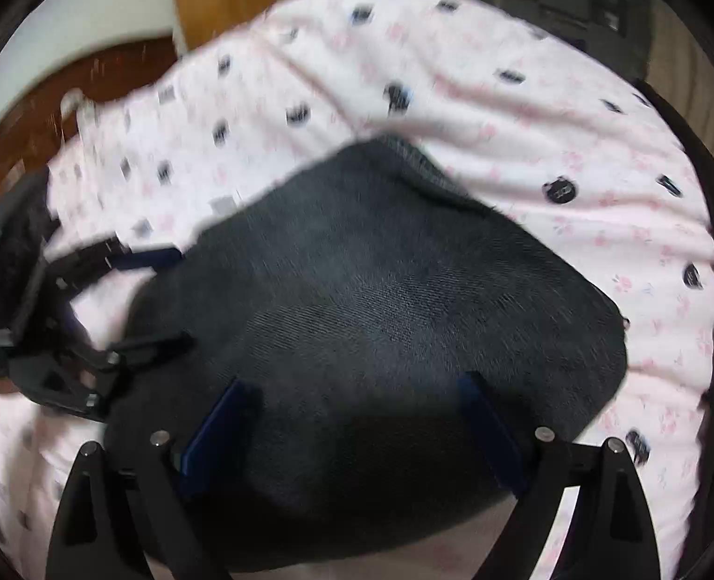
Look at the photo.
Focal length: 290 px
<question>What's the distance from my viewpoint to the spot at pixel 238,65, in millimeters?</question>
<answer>234 mm or so.</answer>
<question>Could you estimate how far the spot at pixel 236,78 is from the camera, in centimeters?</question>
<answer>Approximately 23.8 cm.</answer>
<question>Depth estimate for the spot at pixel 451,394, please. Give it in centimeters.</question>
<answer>I'd estimate 11.0 cm.</answer>
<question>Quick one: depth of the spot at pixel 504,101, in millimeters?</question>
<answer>Approximately 172 mm.</answer>
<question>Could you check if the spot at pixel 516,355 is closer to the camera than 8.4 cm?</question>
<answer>no</answer>
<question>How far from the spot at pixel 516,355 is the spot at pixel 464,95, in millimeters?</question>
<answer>Close to 194 mm.</answer>
